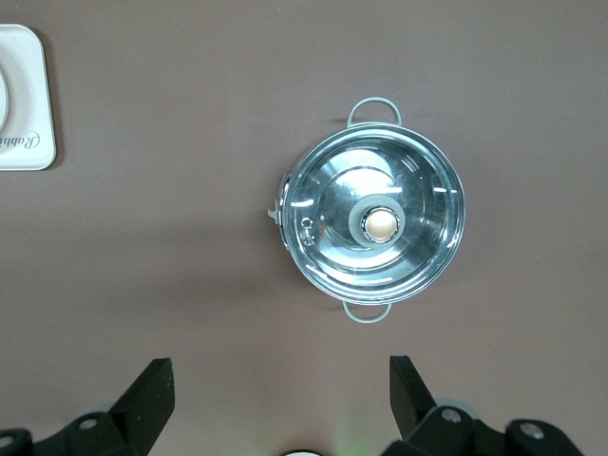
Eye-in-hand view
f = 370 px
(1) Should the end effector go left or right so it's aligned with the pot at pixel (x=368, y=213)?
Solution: right
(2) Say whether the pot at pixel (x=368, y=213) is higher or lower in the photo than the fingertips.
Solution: higher
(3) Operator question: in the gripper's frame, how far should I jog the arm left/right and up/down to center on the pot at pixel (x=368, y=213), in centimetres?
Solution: 8.7 centimetres to the right, 4.7 centimetres up
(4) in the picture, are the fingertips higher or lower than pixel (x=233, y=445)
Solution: higher
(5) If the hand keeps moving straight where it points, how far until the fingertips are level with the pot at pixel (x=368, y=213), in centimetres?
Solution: 28.1 centimetres
